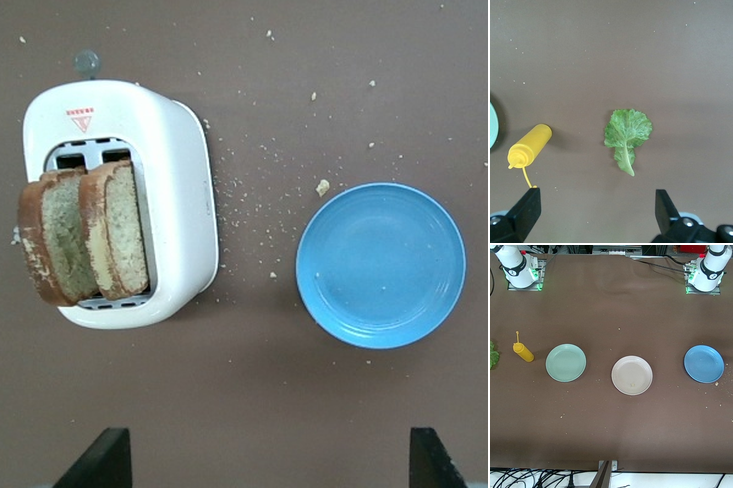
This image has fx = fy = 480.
1. Tell me how far into the scene the surface at (57, 347) sits, measured from the camera. Use a full sentence.
The image puts the surface at (57, 347) at a depth of 64.0cm.
2. Tell me how far into the scene the surface at (476, 196) sits, measured from the camera. Use a full sentence.
The image puts the surface at (476, 196) at a depth of 53.4cm.
3. Tell me how far into the scene the toaster @ (175, 204) sits, measured from the camera. Use a full sentence.
The image puts the toaster @ (175, 204) at a depth of 43.5cm.
